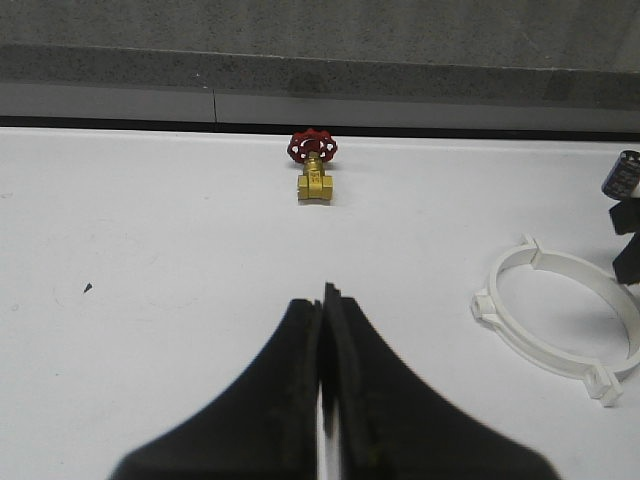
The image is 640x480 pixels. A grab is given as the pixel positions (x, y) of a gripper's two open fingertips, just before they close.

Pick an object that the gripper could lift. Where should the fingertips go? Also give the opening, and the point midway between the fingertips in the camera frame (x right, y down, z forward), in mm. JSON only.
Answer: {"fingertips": [[285, 176], [341, 185]], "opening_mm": 59, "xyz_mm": [-8, -38, 510]}

